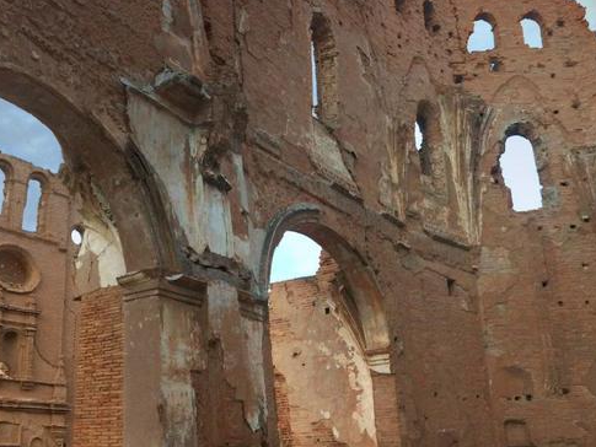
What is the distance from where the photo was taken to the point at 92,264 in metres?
18.0

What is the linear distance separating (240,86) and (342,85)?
11.0 feet

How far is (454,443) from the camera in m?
13.3

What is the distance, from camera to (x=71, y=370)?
19.5 m

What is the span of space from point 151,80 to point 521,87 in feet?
32.8

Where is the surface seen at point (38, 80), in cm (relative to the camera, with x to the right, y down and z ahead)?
(-238, -131, 706)

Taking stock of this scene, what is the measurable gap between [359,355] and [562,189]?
558cm

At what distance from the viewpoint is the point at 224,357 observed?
27.2 feet

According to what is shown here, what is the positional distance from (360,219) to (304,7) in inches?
137

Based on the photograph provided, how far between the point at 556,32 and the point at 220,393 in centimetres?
1197

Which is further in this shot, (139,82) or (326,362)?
(326,362)

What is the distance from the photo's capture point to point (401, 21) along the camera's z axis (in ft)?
51.0

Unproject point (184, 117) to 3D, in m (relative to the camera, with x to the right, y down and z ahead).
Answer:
(-1.28, -1.20, 8.83)

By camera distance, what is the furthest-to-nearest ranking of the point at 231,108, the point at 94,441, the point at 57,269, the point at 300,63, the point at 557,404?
1. the point at 57,269
2. the point at 557,404
3. the point at 300,63
4. the point at 231,108
5. the point at 94,441

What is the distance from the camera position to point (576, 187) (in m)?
15.6

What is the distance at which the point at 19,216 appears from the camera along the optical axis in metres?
19.3

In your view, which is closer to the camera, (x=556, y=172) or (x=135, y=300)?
(x=135, y=300)

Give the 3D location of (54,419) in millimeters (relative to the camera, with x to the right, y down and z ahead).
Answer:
(-5853, 4692, 18725)

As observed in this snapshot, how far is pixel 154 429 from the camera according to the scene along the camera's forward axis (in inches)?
288

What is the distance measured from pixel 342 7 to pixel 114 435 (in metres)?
8.81

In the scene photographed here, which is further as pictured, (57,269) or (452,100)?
(57,269)

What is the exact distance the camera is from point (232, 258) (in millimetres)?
8944

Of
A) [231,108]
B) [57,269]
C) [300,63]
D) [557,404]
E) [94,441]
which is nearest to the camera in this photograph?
[94,441]
